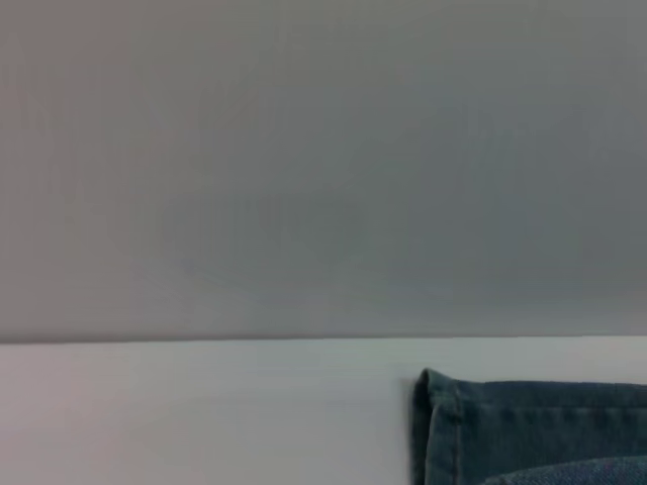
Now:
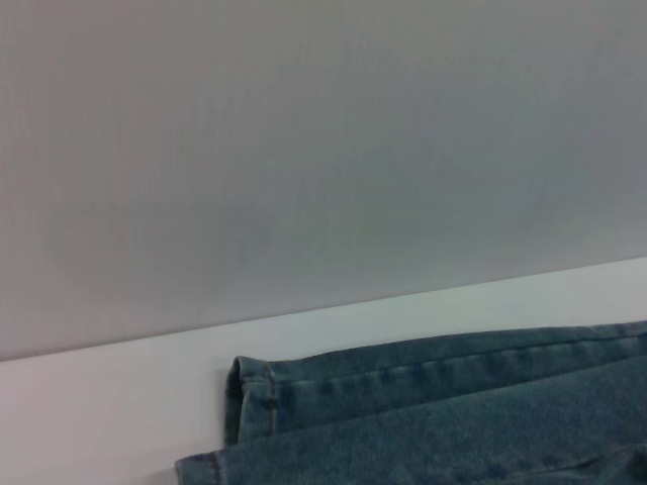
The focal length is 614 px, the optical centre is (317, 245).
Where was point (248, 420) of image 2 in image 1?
[436, 431]
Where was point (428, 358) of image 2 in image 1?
[611, 404]
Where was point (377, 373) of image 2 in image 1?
[560, 410]
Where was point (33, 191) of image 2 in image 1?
[294, 195]
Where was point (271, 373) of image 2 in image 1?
[456, 391]
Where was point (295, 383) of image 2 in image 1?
[479, 405]
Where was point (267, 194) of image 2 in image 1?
[487, 222]
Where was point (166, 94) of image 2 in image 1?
[430, 123]
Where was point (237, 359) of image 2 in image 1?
[425, 371]
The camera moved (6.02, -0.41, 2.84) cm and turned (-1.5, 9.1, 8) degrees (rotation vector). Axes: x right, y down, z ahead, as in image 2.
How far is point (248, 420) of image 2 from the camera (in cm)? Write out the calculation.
Match in image 1: (436, 431)
Lens distortion: small
With the camera's turn undone = (436, 431) rotated by (1.5, -9.1, -8) degrees = (360, 399)
Disparity in x = 360 - 248 = 112 px
Pixels from centre = 360 - 317 = 43 px
Depth = (focal length × move right - pixels from centre × move ahead) / disparity = (614 × 6.02 - 43 × 2.84) / 112 = (3696.28 - 122.12) / 112 = 3574.16 / 112 = 31.9 cm
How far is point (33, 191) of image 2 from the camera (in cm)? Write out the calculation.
Match in image 1: (294, 195)
Lens distortion: small
With the camera's turn undone = (294, 195) rotated by (1.5, -9.1, -8) degrees = (187, 188)
Disparity in x = 187 - 33 = 154 px
Pixels from centre = 187 - 317 = -130 px
Depth = (focal length × move right - pixels from centre × move ahead) / disparity = (614 × 6.02 - (-130) × 2.84) / 154 = (3696.28 - (-369.2)) / 154 = 4065.48 / 154 = 26.4 cm
